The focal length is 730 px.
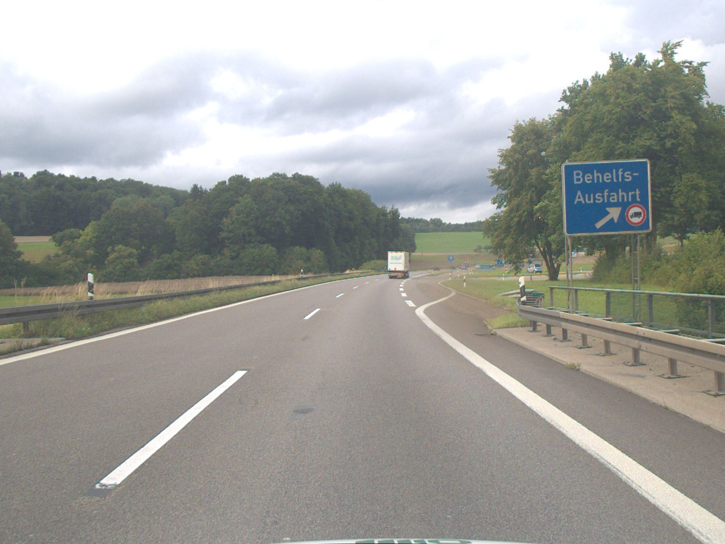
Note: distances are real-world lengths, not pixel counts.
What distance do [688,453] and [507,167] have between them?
220 feet

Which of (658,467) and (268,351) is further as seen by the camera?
(268,351)

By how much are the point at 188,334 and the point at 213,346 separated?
2.80 meters

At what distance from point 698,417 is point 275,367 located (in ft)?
20.1

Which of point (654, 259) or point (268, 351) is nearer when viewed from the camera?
point (268, 351)

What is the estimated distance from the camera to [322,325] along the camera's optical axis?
20.0 meters

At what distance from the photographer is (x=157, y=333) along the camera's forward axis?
17.3 m

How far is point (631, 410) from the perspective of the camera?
8020 millimetres

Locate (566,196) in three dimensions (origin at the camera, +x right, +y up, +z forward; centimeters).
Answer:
(586, 208, 2092)

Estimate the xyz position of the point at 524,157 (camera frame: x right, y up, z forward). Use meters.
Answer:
(16.08, 10.79, 72.06)

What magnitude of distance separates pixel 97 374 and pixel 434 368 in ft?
16.4

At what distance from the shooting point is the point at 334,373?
10913 millimetres

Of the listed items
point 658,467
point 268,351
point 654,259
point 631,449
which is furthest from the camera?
point 654,259

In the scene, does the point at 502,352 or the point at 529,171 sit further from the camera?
the point at 529,171

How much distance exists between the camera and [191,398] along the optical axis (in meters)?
8.65

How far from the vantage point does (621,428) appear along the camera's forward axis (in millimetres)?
7048

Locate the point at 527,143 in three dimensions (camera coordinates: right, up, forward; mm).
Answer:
(16023, 11944, 70772)

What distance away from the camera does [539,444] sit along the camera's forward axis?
6.50 metres

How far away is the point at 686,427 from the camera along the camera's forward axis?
719 cm

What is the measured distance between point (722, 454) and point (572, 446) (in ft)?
4.00

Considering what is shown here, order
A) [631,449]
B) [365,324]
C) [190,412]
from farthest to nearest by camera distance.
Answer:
[365,324], [190,412], [631,449]

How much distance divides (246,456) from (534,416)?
3287mm

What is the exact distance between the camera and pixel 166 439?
6.51m
